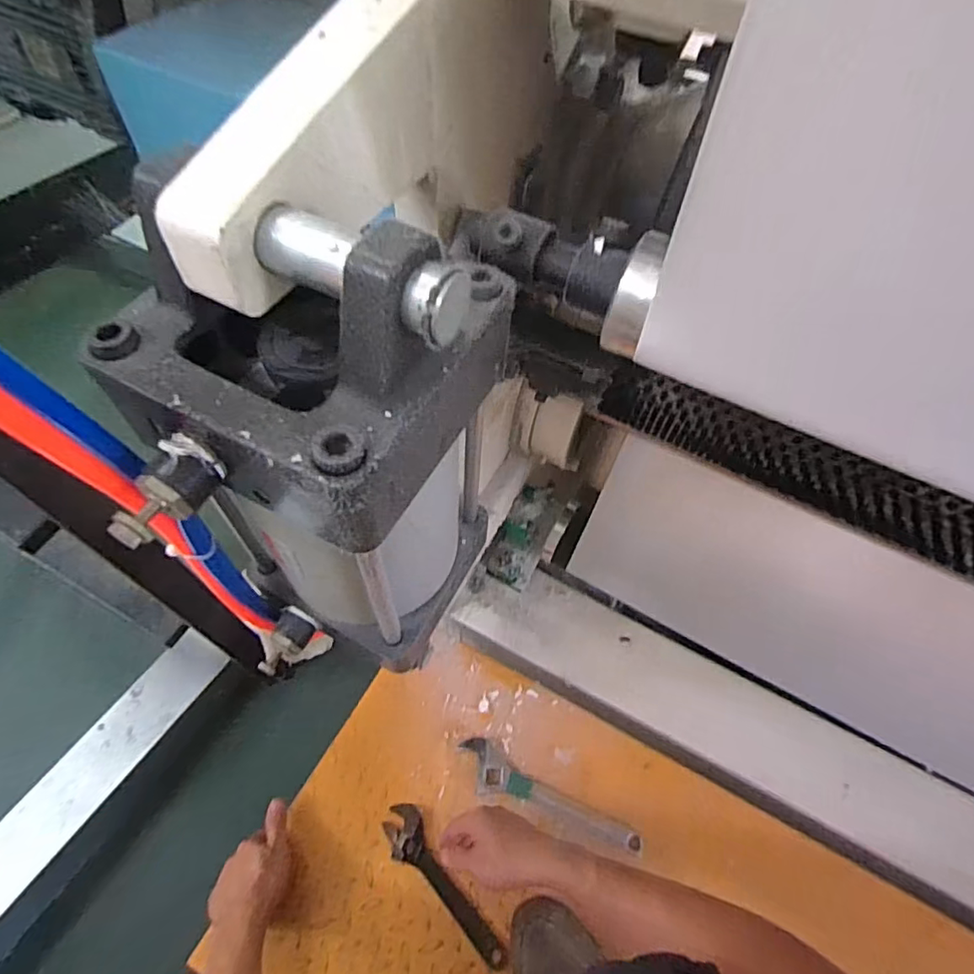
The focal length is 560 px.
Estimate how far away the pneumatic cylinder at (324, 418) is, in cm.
31.1
